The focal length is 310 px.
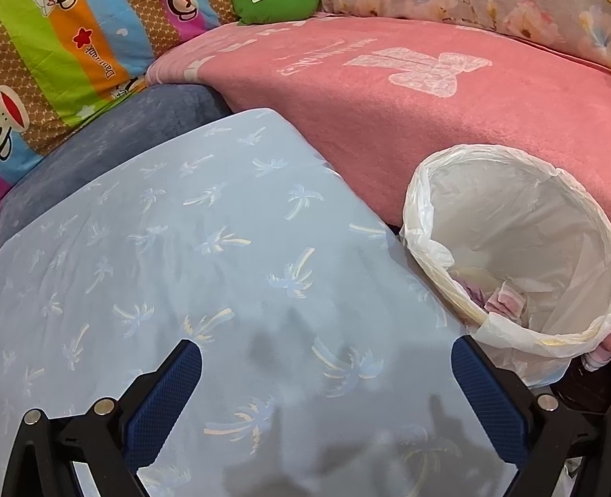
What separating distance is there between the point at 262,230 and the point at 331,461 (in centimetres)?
21.5

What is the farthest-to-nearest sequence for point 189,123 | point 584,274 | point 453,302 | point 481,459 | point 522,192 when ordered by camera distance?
point 189,123 > point 522,192 > point 584,274 > point 453,302 > point 481,459

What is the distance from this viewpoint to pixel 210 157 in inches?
16.22

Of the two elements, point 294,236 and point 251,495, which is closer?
point 251,495

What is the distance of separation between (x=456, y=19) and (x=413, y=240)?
3.119 ft

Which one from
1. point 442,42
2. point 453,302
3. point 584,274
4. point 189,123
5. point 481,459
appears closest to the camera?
point 481,459

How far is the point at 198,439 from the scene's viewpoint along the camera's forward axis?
7.06 inches

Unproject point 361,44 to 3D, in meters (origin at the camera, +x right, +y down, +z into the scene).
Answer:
(0.118, -0.460, 0.570)

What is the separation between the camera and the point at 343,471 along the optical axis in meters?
0.15

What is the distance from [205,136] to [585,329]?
0.58 metres

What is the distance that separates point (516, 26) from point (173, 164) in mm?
988

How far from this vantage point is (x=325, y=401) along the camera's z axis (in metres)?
0.19

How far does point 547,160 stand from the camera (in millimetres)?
268

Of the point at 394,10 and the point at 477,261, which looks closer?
the point at 477,261

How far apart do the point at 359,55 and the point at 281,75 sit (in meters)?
0.16

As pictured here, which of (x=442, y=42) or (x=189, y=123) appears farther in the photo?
(x=189, y=123)

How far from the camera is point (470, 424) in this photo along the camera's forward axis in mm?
156

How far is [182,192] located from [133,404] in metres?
0.34

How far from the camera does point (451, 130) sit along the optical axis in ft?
1.12

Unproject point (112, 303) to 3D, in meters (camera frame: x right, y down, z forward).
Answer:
(-0.203, 0.056, 0.271)

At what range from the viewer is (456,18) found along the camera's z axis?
68.7 centimetres

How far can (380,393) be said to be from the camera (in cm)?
18.4

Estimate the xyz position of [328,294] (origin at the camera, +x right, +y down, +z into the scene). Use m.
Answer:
(0.018, 0.036, 0.242)
